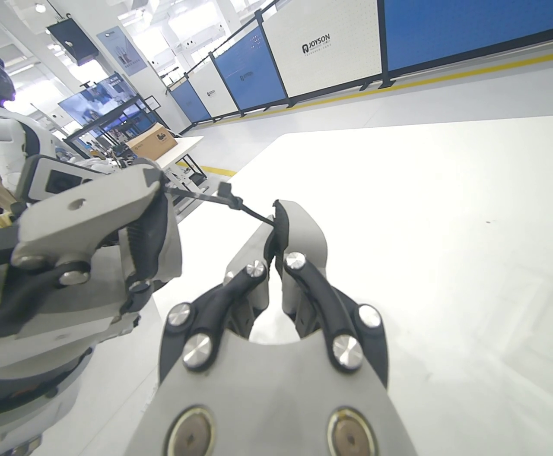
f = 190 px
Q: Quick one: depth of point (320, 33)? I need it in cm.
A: 201.5 cm.
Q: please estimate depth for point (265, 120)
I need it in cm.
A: 287.5 cm.
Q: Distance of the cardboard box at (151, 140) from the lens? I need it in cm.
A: 162.5 cm.
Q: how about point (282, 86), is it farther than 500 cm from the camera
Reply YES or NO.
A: NO.
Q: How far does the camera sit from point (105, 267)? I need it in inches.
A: 3.9 in.
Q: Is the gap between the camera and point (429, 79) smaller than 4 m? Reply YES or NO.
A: YES.
